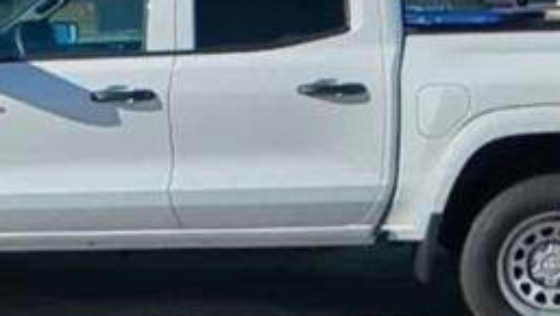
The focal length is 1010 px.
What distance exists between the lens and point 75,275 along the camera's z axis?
571 centimetres

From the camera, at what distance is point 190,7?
4516 mm

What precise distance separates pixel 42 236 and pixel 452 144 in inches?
74.6

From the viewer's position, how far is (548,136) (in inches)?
179

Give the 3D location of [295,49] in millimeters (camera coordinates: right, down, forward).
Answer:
(66, -485, 4480)

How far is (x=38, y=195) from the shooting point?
4.50 meters

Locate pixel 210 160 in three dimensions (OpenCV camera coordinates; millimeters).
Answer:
(-315, 10, 4515)

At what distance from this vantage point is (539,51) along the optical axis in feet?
14.7

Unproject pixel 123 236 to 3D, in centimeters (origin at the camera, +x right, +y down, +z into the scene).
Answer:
(-72, 36, 459)

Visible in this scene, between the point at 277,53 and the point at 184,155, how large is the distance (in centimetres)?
62

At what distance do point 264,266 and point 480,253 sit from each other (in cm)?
167

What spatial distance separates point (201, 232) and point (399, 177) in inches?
36.8

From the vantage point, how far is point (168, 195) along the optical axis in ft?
14.8

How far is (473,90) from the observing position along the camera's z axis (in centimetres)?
446

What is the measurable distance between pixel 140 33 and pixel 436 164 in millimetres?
1451

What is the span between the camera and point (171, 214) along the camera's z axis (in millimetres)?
4562

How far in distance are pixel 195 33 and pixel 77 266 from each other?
200 centimetres

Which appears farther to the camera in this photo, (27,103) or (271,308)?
(271,308)

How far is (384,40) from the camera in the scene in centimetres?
449
